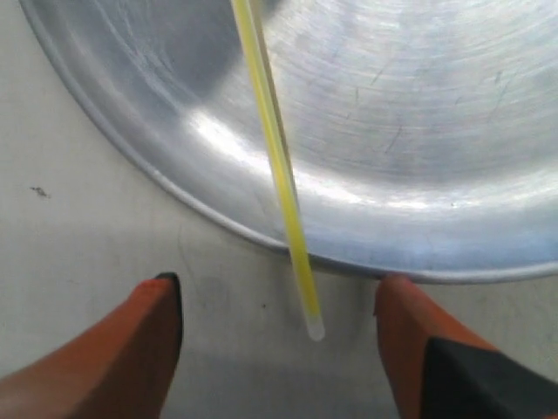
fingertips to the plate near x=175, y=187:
50 mm
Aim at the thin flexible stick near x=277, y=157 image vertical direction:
Up
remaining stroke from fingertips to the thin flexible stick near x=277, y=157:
30 mm
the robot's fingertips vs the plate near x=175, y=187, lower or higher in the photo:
Lower
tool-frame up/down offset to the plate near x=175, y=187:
Up by 25 mm
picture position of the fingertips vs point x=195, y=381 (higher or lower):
Higher
